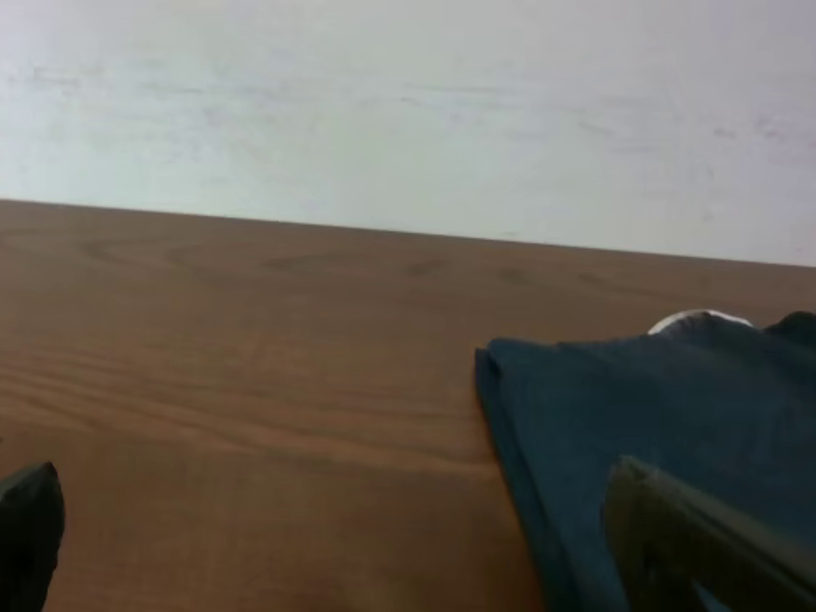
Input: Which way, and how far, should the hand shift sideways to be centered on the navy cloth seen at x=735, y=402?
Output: right by 22.8 cm
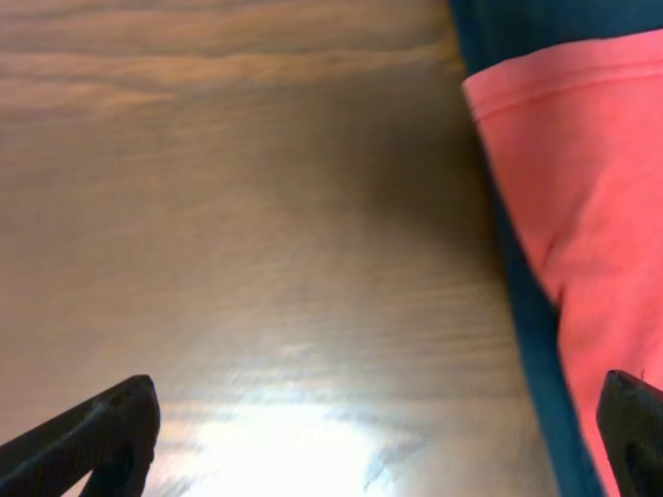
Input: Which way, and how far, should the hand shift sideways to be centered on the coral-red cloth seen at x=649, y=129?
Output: right by 12.2 cm
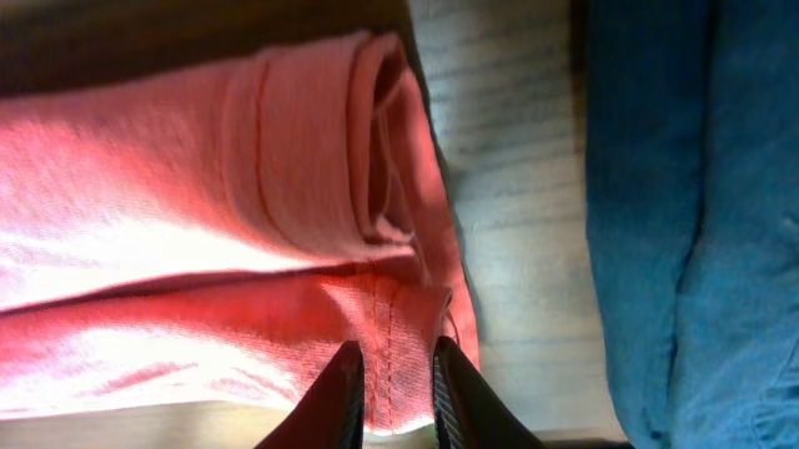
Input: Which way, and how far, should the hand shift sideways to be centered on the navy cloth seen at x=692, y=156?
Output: right by 4.5 cm
